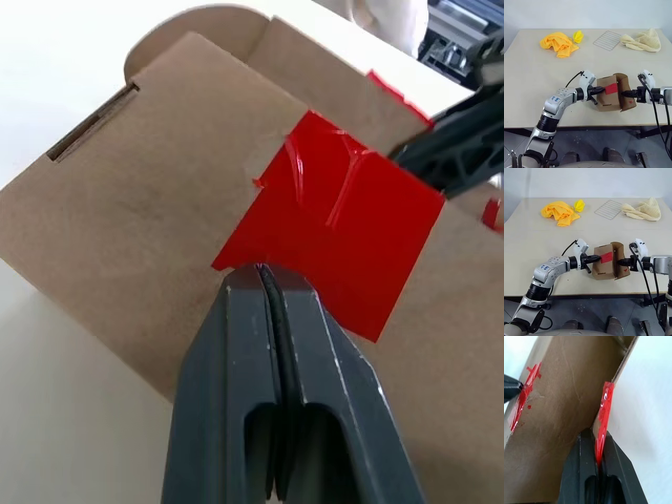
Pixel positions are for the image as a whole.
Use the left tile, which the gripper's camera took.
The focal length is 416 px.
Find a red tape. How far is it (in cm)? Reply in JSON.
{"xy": [330, 219], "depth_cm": 11.0}
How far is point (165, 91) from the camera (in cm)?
12.0
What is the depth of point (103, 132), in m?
0.11
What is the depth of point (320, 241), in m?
0.11
